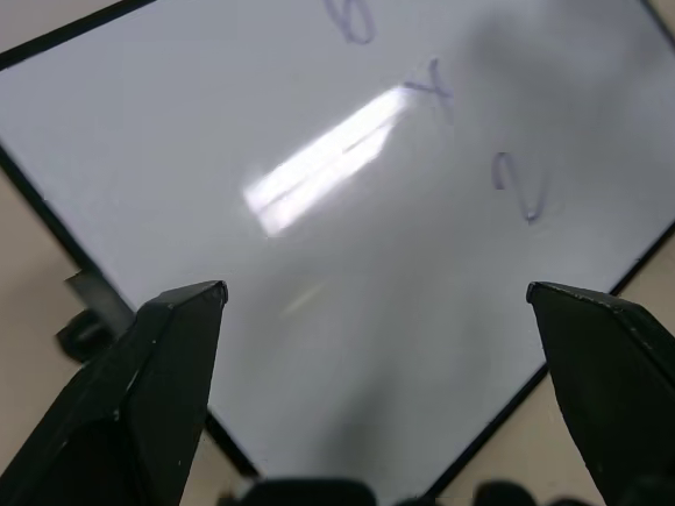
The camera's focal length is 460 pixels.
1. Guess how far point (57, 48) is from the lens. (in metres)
0.16 metres
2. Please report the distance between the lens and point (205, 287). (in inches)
4 inches
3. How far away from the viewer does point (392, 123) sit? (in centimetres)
20 centimetres
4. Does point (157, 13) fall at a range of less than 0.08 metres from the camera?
no
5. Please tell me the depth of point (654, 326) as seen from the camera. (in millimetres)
71 millimetres
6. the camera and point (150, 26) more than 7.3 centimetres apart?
yes
